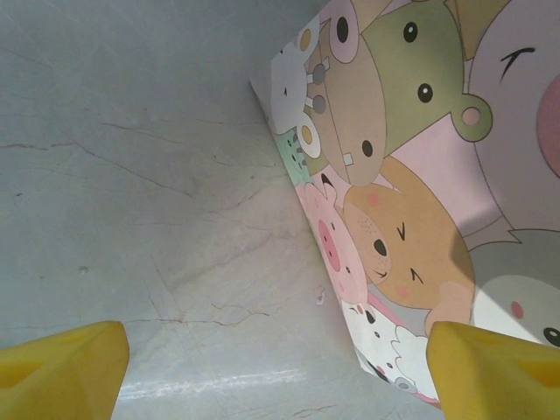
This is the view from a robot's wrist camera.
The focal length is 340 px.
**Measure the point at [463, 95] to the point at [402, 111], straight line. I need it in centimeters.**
I'd say 2.1 centimeters.

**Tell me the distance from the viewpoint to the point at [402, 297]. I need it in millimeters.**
Depth: 146 millimeters.

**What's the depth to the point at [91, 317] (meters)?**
It's about 0.164 meters away.

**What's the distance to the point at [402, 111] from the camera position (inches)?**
Close to 4.3 inches.

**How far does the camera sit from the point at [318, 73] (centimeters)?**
Close to 14.4 centimeters.

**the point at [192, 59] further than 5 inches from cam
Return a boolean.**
True

